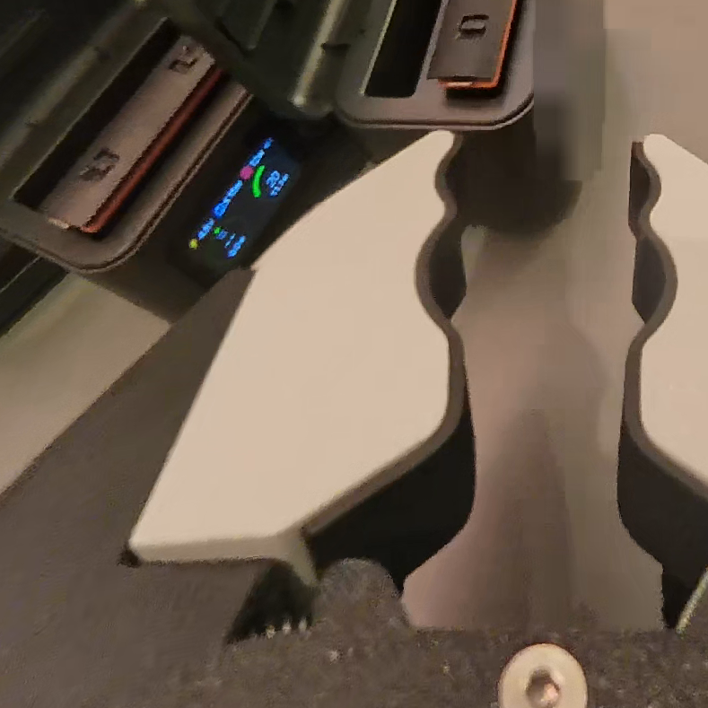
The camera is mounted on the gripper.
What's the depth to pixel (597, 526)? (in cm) 15.4 centimeters.
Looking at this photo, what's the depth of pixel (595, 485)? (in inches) 6.2 inches.
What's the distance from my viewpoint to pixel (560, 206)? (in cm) 17.9 centimeters.
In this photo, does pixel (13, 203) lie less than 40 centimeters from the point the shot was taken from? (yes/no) Yes.
